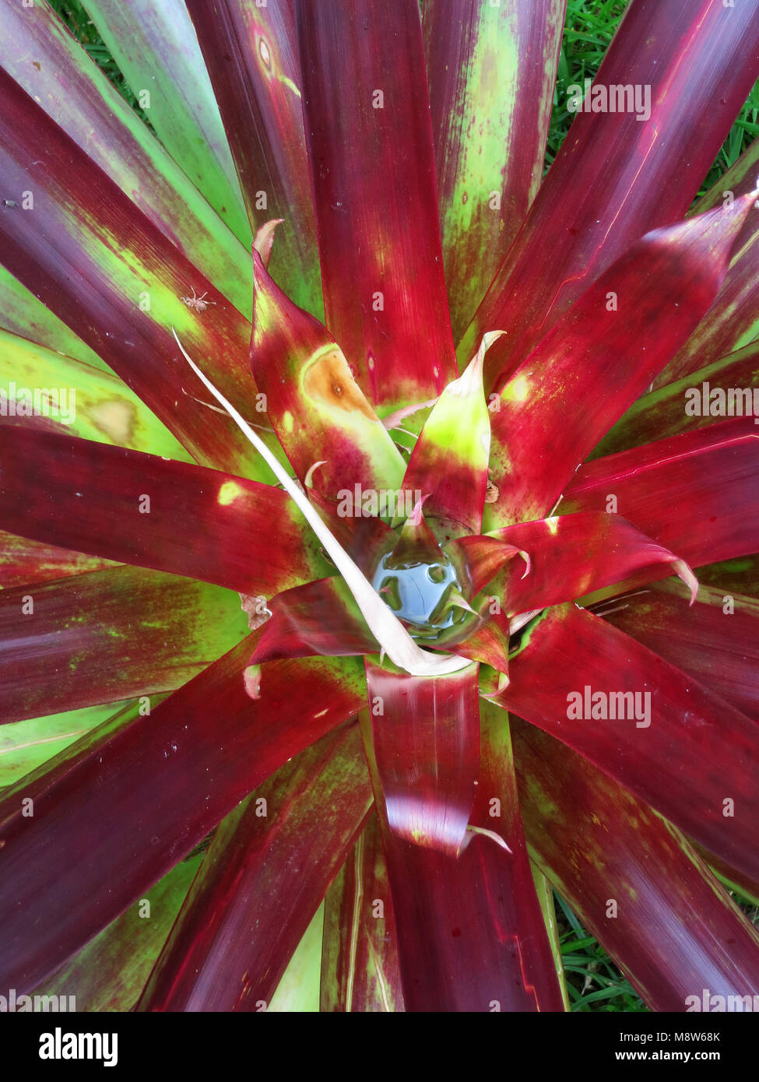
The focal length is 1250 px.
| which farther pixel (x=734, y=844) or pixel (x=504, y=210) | pixel (x=504, y=210) |
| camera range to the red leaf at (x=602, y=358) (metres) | 0.773 |
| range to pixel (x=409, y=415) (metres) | 0.830 |
